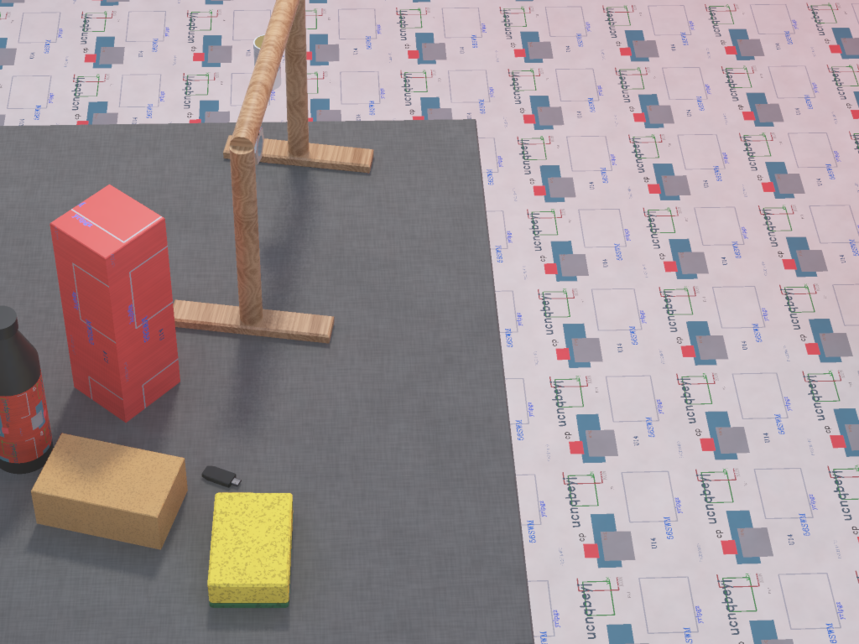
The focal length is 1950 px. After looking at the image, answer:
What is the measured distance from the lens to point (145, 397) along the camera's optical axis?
1.834 meters

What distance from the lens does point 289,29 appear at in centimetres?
189.8

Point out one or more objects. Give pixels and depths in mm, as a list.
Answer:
- box (117,301): 1726 mm
- plug (221,476): 1776 mm

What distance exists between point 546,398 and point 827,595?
55.4 cm

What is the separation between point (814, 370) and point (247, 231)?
62.13 inches

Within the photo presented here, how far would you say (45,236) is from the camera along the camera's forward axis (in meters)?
2.016

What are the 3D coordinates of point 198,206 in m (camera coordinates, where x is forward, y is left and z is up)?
(2.055, 0.244, 0.122)

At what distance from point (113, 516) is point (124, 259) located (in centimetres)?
22.5

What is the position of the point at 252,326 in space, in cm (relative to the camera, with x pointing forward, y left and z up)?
(190.9, 17.4, -0.5)

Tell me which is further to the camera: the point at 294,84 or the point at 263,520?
the point at 294,84

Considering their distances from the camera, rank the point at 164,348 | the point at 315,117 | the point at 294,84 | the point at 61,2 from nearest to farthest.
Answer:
the point at 164,348
the point at 294,84
the point at 315,117
the point at 61,2

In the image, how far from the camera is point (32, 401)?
172.7 centimetres

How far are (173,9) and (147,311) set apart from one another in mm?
2193

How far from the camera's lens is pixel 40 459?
1.779 metres

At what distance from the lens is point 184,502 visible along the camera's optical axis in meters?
1.760

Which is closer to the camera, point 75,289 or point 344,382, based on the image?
point 75,289

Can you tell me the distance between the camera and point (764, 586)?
285.3cm

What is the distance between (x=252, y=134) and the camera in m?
1.771
